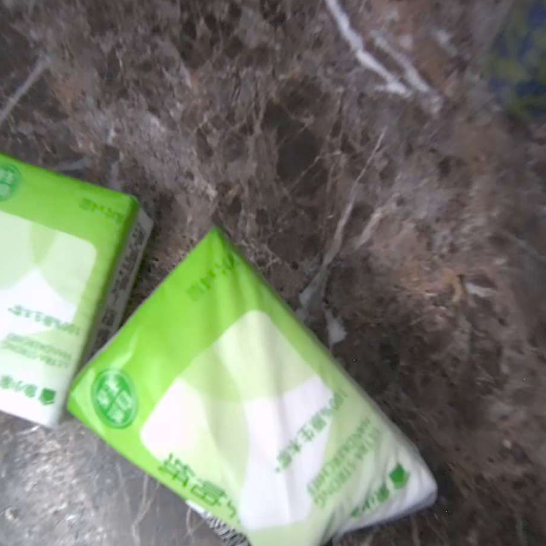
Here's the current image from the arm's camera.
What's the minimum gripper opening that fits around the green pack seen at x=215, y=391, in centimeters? About 4.3 cm.
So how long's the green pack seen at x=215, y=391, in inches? 2.4 in end to end.
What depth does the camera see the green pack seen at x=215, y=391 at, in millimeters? About 85 mm.
